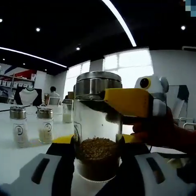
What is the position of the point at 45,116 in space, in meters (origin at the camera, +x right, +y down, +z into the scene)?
(-0.126, 0.043, 0.173)

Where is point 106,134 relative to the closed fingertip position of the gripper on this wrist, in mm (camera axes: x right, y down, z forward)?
(10, -14, -45)

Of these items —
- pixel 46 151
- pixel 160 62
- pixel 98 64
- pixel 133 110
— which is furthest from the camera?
pixel 98 64

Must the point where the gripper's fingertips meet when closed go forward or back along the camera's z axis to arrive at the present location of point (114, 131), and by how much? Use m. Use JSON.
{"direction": "back", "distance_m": 0.041}

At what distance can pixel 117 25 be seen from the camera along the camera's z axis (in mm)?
1618

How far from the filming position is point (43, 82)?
4.385m

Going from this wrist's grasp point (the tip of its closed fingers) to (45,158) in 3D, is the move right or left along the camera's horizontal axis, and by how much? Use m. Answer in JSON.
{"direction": "left", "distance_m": 0.044}

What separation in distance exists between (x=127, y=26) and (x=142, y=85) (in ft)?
6.759

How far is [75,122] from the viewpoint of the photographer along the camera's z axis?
8.8 cm

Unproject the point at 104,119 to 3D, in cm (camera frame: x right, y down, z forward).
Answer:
(0.6, 2.1, 8.0)

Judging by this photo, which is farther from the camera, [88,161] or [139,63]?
[139,63]

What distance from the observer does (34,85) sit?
387.1 cm

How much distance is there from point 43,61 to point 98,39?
3294mm

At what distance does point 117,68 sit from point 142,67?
0.854m

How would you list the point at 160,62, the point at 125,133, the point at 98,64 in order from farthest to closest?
the point at 98,64 → the point at 160,62 → the point at 125,133

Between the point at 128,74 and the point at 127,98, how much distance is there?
268.1cm

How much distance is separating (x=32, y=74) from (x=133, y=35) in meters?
5.146

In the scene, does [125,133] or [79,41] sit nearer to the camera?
[125,133]

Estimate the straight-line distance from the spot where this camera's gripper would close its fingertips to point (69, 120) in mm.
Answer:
328

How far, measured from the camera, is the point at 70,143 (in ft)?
0.279

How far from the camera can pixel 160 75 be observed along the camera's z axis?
1.821 m

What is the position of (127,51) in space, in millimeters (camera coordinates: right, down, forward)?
(983, -1575, 2466)

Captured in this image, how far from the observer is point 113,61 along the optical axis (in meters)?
2.812

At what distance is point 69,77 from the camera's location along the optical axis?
420.6 centimetres

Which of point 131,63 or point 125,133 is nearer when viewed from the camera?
point 125,133

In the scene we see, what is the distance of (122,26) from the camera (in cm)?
137.5

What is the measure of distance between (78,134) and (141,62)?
9.098 feet
